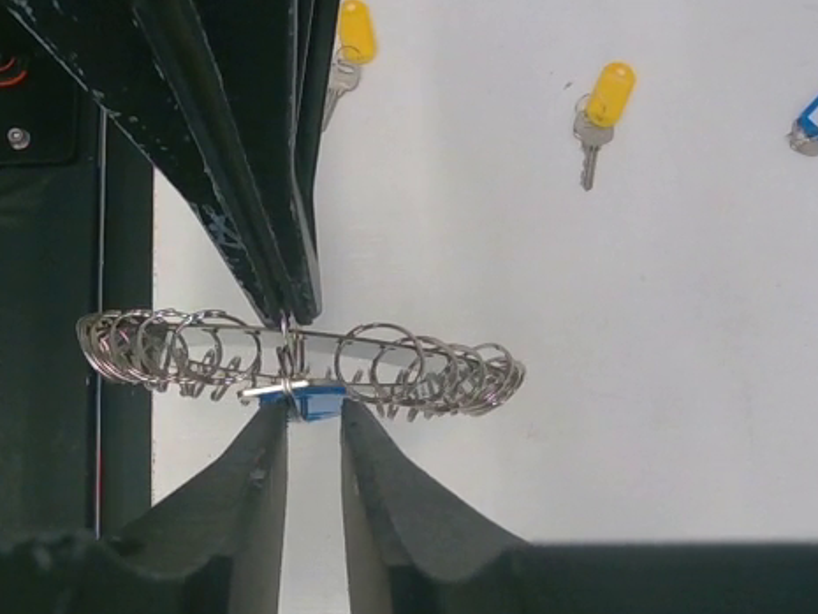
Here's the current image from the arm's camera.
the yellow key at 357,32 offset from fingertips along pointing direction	357 mm.
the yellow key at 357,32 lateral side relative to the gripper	Right.
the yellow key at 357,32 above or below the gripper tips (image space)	Above.
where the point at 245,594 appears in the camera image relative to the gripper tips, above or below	Below.
